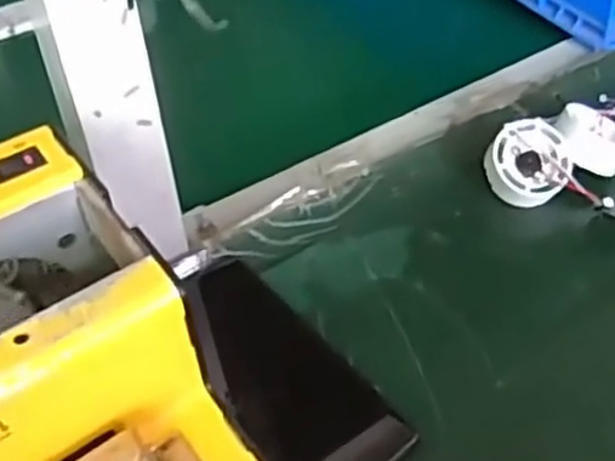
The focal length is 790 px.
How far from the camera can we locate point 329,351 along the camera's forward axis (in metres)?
0.461

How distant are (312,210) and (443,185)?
91 millimetres

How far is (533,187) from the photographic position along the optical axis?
0.504 metres

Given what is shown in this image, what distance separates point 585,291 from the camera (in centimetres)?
48.1

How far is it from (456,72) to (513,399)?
385 millimetres

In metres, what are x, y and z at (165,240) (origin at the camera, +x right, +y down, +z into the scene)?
(-0.080, 0.005, 0.475)

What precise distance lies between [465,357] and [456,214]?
4.25 inches

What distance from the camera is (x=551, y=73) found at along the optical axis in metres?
0.597

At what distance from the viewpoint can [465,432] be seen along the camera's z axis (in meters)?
0.415

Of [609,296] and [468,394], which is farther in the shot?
[609,296]

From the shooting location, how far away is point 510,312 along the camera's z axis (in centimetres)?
47.1

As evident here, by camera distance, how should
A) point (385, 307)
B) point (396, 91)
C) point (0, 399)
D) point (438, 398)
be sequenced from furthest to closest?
1. point (396, 91)
2. point (385, 307)
3. point (438, 398)
4. point (0, 399)

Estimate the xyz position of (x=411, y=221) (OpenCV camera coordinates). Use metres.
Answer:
(0.069, -0.006, 0.514)

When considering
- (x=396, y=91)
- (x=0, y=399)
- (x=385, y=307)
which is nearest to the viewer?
(x=0, y=399)

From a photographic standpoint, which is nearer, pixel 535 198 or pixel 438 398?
pixel 438 398

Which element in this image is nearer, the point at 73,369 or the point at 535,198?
the point at 73,369

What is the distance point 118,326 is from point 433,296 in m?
0.229

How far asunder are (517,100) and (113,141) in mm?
307

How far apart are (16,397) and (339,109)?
0.554m

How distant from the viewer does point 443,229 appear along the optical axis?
510 mm

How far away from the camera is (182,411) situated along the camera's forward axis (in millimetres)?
341

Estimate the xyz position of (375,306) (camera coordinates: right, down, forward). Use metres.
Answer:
(0.042, 0.045, 0.476)

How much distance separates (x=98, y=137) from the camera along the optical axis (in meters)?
0.415
